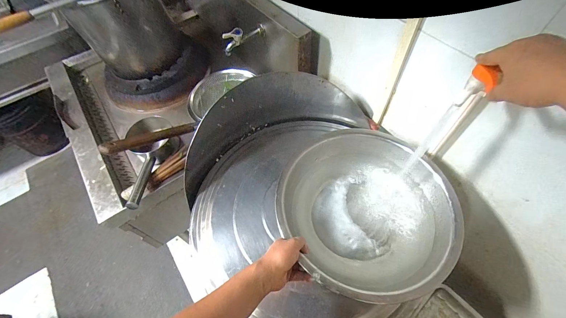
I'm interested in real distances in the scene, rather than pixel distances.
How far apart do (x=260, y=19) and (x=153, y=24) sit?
0.398 m

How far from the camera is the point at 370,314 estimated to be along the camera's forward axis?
22.46 inches

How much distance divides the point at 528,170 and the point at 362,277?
405 mm

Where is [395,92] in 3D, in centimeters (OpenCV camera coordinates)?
(30.9, -18.1, 71.8)

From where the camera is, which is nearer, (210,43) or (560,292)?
(560,292)

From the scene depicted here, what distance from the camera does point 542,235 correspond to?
0.593 metres

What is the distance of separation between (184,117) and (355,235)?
0.806 m

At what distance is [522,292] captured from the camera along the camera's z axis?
73.7 cm

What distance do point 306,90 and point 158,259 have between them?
4.363 ft

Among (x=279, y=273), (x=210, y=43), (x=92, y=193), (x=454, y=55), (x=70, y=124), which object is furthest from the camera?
(x=210, y=43)

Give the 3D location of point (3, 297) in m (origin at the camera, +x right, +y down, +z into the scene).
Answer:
(-1.633, 0.814, 1.533)

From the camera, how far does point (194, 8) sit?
4.790 ft

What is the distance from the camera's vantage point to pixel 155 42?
0.999 meters

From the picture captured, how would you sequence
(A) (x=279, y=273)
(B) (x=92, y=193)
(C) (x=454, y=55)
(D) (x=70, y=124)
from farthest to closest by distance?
(D) (x=70, y=124) → (B) (x=92, y=193) → (C) (x=454, y=55) → (A) (x=279, y=273)

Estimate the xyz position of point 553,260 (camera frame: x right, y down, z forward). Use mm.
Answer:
(626, 236, 606)

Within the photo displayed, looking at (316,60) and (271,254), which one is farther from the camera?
(316,60)

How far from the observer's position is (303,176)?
661 mm

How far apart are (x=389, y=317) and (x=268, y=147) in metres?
0.536

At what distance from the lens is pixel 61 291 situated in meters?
1.493

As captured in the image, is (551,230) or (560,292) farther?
(560,292)

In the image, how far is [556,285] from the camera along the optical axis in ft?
2.097

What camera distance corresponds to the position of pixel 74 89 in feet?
3.681

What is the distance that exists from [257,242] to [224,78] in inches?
29.02
